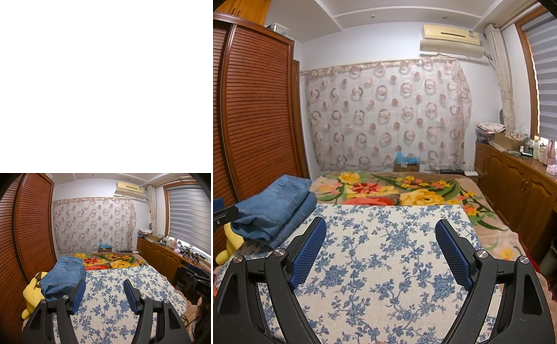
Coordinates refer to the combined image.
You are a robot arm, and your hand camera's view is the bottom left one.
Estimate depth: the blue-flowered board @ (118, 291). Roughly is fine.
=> 15 inches
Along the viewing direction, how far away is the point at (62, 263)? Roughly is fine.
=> 16 inches
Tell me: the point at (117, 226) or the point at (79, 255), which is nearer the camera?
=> the point at (79, 255)
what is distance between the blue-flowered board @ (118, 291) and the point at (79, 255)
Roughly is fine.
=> 47 inches
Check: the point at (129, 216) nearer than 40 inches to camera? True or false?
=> false
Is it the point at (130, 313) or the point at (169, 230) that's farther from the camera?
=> the point at (169, 230)
